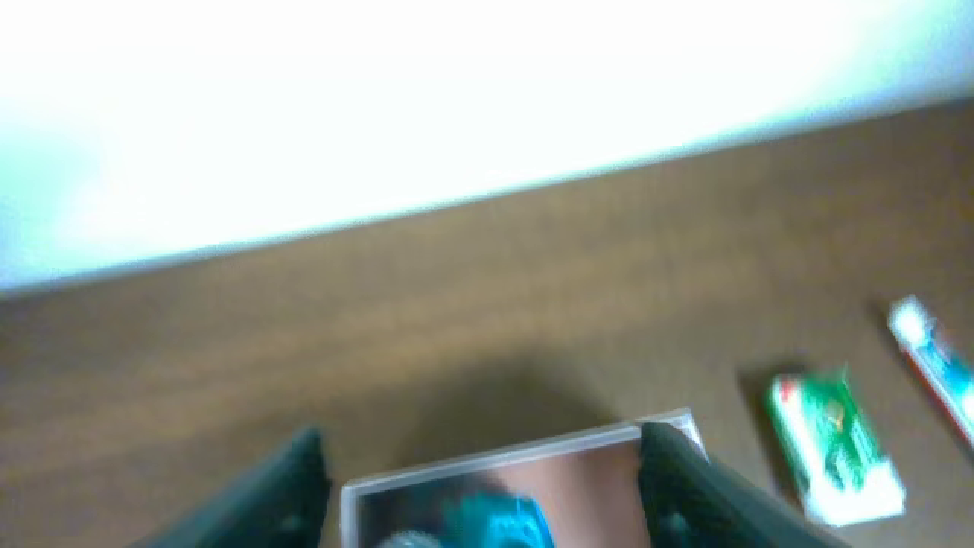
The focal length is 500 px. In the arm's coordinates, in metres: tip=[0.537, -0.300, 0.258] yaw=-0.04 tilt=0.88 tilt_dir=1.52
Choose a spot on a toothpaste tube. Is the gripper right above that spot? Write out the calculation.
Toothpaste tube: pixel (941, 367)
Spot straight below the gripper: (477, 482)
Offset right in the picture ≈ 0.340 m
Offset up in the picture ≈ 0.081 m
Picture right, in the arm's axes = (cos(yaw), sin(yaw)) = (cos(-0.04), sin(-0.04)) = (0.999, -0.040)
Picture up, in the arm's axes = (-sin(yaw), cos(yaw)) = (0.040, 0.999)
Move = offset right × picture right + offset up × picture up = 0.340 × (0.999, -0.040) + 0.081 × (0.040, 0.999) = (0.343, 0.067) m
Target = tip + move = (0.537, -0.300) + (0.343, 0.067) = (0.880, -0.233) m
Distance to move = √(0.343² + 0.067²) = 0.349 m
Lined up (within 0.02 m)? 0.349 ≥ 0.02, so no
